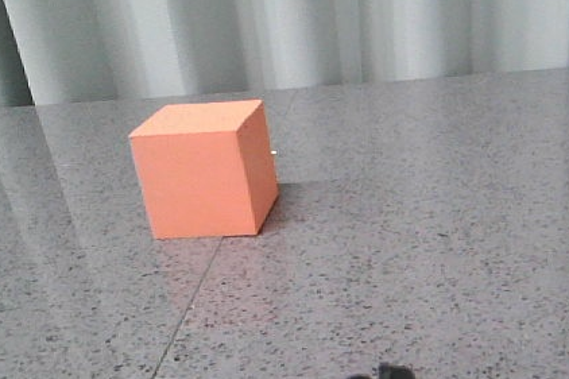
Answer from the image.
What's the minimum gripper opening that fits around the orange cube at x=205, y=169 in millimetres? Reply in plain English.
The orange cube at x=205, y=169 has a width of 84 millimetres.
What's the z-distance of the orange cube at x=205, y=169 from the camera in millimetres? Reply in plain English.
The orange cube at x=205, y=169 has a depth from the camera of 363 millimetres.
